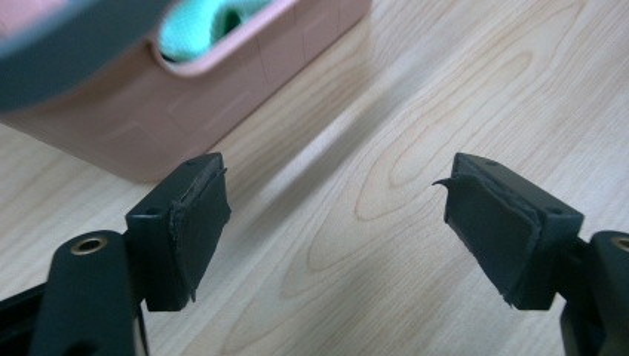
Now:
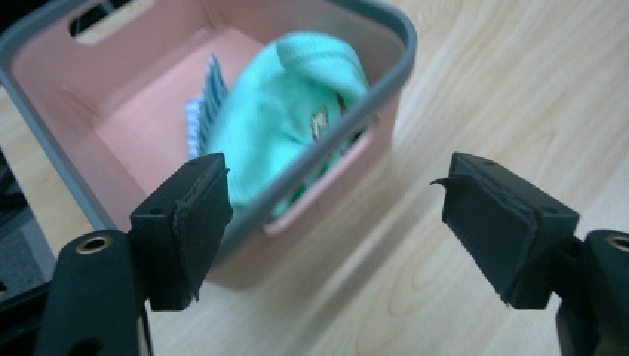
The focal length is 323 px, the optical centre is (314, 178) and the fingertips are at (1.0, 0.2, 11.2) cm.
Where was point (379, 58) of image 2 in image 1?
out of view
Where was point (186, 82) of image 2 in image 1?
out of view
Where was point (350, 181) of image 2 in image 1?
[314, 50]
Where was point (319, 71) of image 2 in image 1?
out of view
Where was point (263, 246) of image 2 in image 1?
[166, 95]
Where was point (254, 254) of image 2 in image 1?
[156, 113]
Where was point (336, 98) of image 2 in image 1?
out of view
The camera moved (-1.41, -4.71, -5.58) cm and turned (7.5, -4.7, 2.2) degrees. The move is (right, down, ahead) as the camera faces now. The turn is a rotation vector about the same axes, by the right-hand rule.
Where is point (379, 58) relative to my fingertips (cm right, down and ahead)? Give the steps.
In image 1: out of view, so can't triangulate
Depth ≈ 21.1 cm
Right of the camera = (x − centre x) × depth ÷ focal length = (379 − 314) × 21.1 ÷ 323 = 4.2 cm
Down from the camera = (y − centre y) × depth ÷ focal length = (58 − 178) × 21.1 ÷ 323 = -7.8 cm
Offset = (right, down, depth) − fingertips = (4.2, -7.8, 21.1) − (1.0, 0.2, 11.2) = (3.2, -8.0, 9.9) cm
Between the fingers? no
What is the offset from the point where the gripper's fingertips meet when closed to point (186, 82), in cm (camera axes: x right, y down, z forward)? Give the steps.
In image 1: out of view, so can't triangulate
Depth ≈ 31.8 cm
Right of the camera = (x − centre x) × depth ÷ focal length = (186 − 314) × 31.8 ÷ 323 = -12.6 cm
Down from the camera = (y − centre y) × depth ÷ focal length = (82 − 178) × 31.8 ÷ 323 = -9.5 cm
Offset = (right, down, depth) − fingertips = (-12.6, -9.5, 31.8) − (1.0, 0.2, 11.2) = (-13.6, -9.7, 20.6) cm
Between the fingers? no
